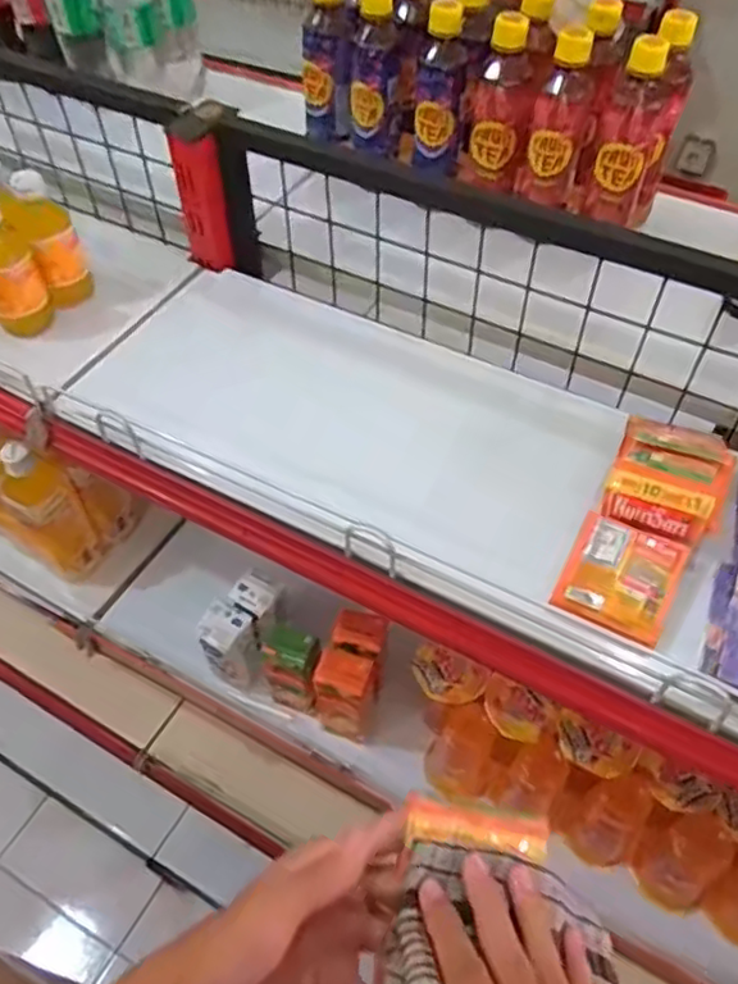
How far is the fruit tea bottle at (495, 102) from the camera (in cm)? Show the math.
Endpoints: (521, 12), (479, 187)
Actual size ~ 17.8 cm
Size in the image = sqrt((521 - 479)**2 + (187 - 12)**2) = 180 px
Focal length ~ 750 px
Distance = focal length * actual size / size in the image = 750 * 17.8 / 180 = 74.2 cm
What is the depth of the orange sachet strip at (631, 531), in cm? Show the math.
Endpoints: (690, 429), (603, 627)
Actual size ~ 15.9 cm
Size in the image = sqrt((690 - 603)**2 + (627 - 429)**2) = 216 px
Distance = focal length * actual size / size in the image = 750 * 15.9 / 216 = 55.2 cm
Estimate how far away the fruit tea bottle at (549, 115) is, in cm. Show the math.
Endpoints: (582, 25), (541, 204)
Actual size ~ 17.7 cm
Size in the image = sqrt((582 - 541)**2 + (204 - 25)**2) = 184 px
Distance = focal length * actual size / size in the image = 750 * 17.7 / 184 = 72.1 cm
